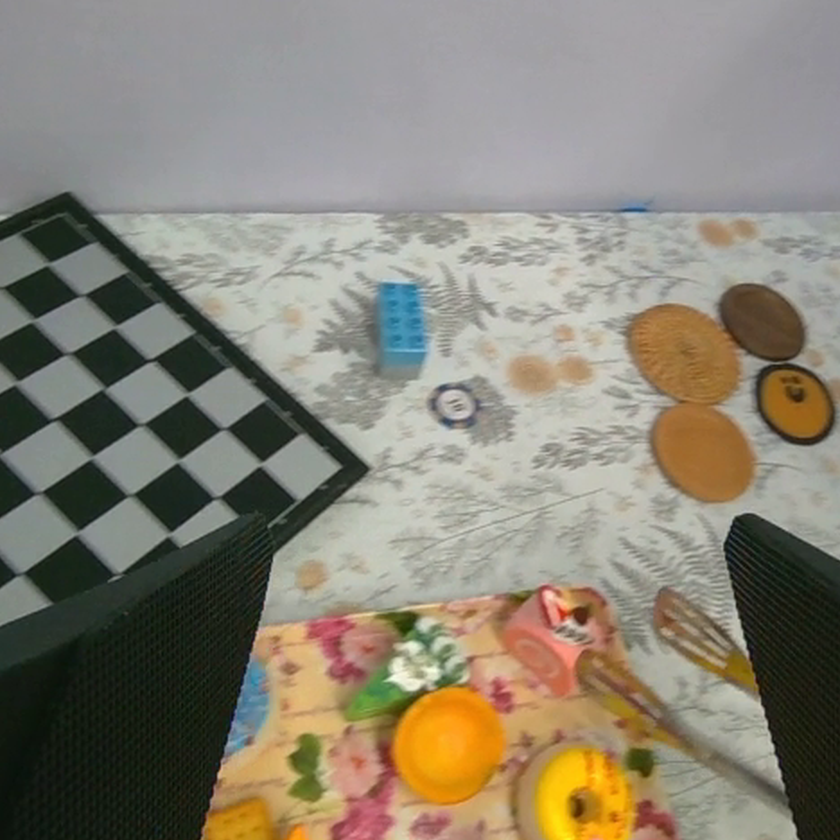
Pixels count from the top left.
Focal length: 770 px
**Question:** Measure how far the yellow doughnut at (575, 805) is from the gripper's fingertips.
Options: 1366 millimeters | 362 millimeters | 703 millimeters
**Answer:** 362 millimeters

